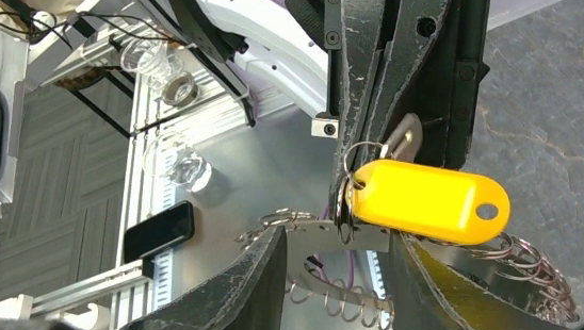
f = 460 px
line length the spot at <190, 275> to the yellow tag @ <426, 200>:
69 centimetres
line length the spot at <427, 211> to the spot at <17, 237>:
276 centimetres
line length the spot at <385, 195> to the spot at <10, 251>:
274 centimetres
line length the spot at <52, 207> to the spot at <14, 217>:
27 centimetres
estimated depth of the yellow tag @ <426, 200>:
13 centimetres
